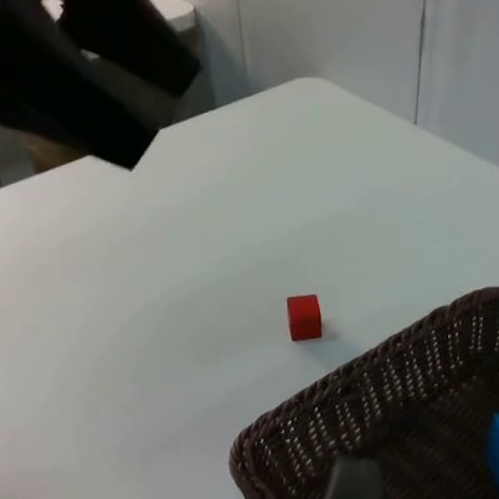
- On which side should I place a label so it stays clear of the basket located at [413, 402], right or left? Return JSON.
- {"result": "left"}
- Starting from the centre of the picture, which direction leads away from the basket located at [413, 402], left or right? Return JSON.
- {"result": "left"}
